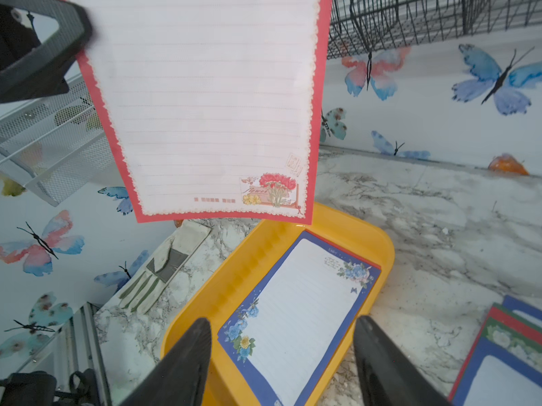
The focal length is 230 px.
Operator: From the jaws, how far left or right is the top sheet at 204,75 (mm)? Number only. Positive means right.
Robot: -48
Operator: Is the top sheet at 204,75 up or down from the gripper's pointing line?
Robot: up
